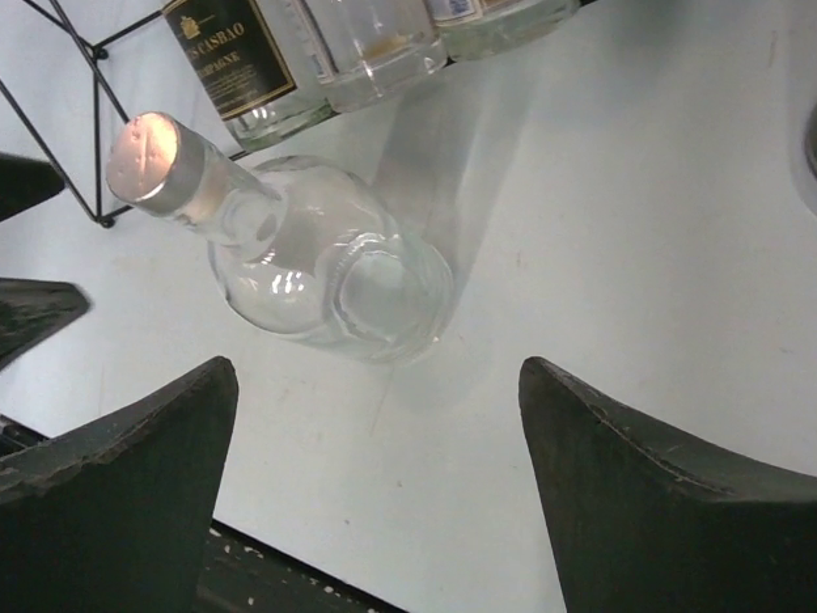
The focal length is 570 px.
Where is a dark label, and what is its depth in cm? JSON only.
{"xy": [212, 16], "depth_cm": 35.6}
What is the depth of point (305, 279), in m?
0.25
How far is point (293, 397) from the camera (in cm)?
40.9
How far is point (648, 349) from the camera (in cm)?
32.6
